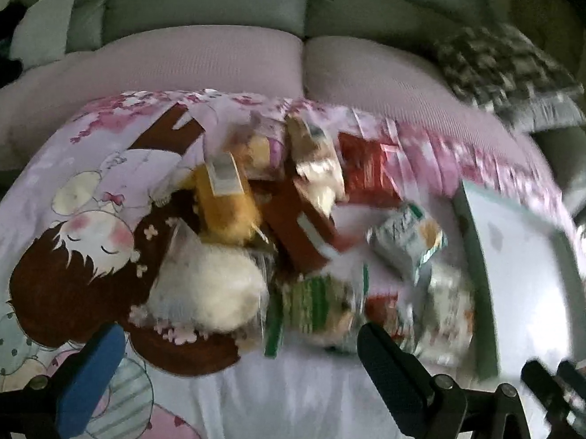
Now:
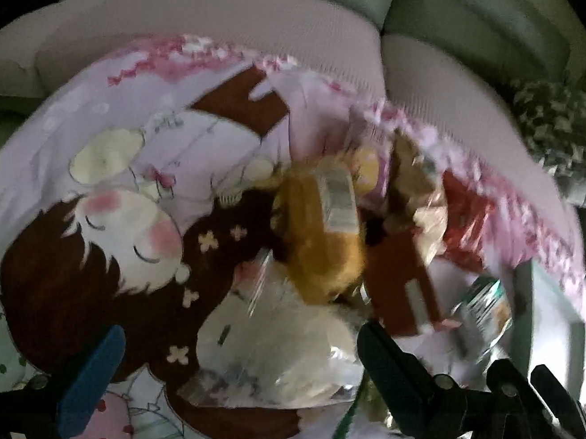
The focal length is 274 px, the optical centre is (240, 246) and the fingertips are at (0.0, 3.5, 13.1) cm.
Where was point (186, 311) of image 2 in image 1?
[139, 280]
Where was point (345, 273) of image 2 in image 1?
[240, 223]
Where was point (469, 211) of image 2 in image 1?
[364, 157]
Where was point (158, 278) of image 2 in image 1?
[119, 262]
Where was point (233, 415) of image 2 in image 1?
[183, 349]
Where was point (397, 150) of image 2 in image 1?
[289, 131]
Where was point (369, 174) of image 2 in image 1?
[262, 154]
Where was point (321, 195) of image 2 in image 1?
[209, 174]
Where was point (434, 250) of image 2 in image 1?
[331, 193]
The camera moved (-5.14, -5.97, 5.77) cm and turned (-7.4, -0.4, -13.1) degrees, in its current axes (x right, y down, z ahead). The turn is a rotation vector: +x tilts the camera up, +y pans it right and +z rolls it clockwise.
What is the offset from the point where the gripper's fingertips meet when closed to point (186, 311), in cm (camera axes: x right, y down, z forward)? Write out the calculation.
In image 1: (139, 280)
Lens distortion: small
Without the rotation = (139, 280) rotated by (7.4, 0.4, 13.1) degrees = (140, 221)
Disparity in y = 221 - 311 = -90 px
Pixels from centre = 221 - 246 = -25 px
Depth = (focal length * move down - pixels from centre * move ahead) / disparity = (274 * (-5.97) - (-25) * 5.77) / (-90) = (-1635.78 - (-144.25)) / (-90) = -1491.53 / (-90) = 16.6 cm
Right of the camera: about -3.4 cm
Down from the camera: about 4.1 cm
From the fingertips = (right, down, depth) - fingertips = (-3.4, 4.1, 16.6) - (0.0, 3.5, 13.1) = (-3.4, 0.6, 3.5) cm
If I closed now, would that point be between the fingertips? no
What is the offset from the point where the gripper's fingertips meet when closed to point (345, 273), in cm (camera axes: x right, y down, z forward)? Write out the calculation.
In image 1: (240, 223)
Lens distortion: small
Without the rotation = (240, 223) rotated by (7.4, 0.4, 13.1) degrees = (251, 188)
Disparity in x = 251 - 345 = -94 px
Pixels from centre = 251 - 240 = 11 px
Depth = (focal length * move right - pixels from centre * move ahead) / disparity = (274 * (-5.14) - 11 * 5.77) / (-94) = (-1408.36 - 63.47) / (-94) = -1471.83 / (-94) = 15.7 cm
Right of the camera: about 6.3 cm
Down from the camera: about 1.7 cm
From the fingertips = (right, down, depth) - fingertips = (6.3, 1.7, 15.7) - (0.0, 3.5, 13.1) = (6.3, -1.8, 2.6) cm
If I closed now, would that point be between the fingertips? no
